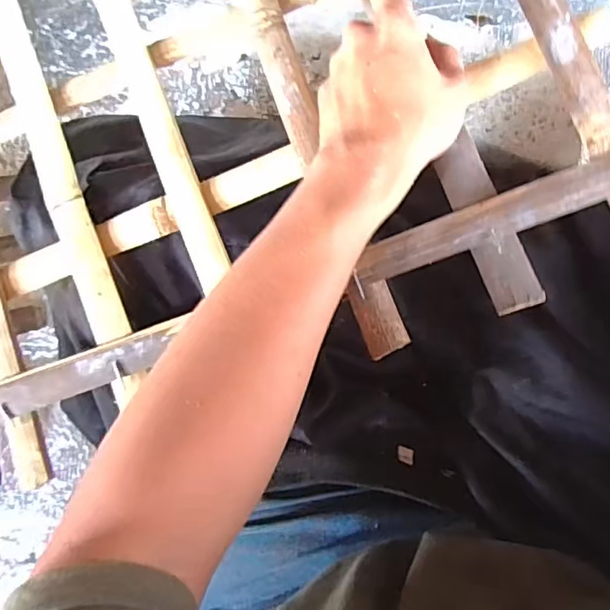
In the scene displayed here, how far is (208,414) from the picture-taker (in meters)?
0.27

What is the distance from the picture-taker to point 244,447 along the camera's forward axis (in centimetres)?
28.3

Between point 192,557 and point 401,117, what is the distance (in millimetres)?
252

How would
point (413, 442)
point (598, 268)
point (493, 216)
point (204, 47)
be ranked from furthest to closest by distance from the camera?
point (204, 47) → point (413, 442) → point (598, 268) → point (493, 216)

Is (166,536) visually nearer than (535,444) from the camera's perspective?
Yes

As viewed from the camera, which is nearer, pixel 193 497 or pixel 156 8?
pixel 193 497

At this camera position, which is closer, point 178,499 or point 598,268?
point 178,499

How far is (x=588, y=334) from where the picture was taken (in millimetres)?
383

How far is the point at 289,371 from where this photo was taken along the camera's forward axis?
11.48 inches

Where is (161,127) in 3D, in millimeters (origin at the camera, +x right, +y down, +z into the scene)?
(-96, -126, 397)

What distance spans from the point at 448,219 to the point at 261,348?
0.455ft

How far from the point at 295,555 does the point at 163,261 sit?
0.24 m

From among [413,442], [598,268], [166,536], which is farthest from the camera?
[413,442]

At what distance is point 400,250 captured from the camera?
334 millimetres

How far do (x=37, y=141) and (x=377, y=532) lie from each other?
15.08 inches

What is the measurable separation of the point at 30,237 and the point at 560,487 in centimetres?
45.1

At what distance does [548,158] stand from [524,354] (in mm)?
203

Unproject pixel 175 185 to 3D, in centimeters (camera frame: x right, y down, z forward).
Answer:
(-8.4, -8.4, 39.3)

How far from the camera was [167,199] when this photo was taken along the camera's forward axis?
0.40m

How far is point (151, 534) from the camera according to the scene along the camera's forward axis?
26.8 centimetres

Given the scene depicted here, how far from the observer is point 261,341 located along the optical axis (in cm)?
28.6

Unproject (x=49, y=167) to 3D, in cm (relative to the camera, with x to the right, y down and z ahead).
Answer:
(-17.6, -10.1, 42.4)

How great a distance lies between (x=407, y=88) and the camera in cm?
30.4
